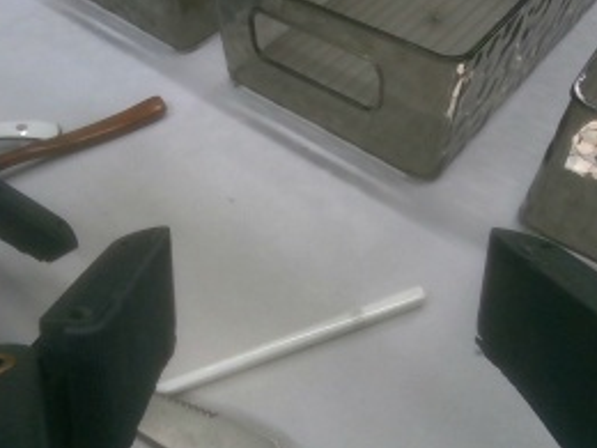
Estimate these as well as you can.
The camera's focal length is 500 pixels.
distance camera to the surface at (536, 387) ... 8.4 cm
farther object (the surface at (177, 120) | the surface at (494, 286)) ... the surface at (177, 120)
the surface at (494, 286)–the surface at (563, 125) distance ... 12.8 cm
further back: the surface at (304, 446) or the surface at (72, 70) ... the surface at (72, 70)
the surface at (304, 446) / the surface at (400, 136) distance ... 14.8 cm
the surface at (563, 125) camera distance ... 19.3 cm
the surface at (72, 70) / the surface at (177, 120) distance ... 9.9 cm
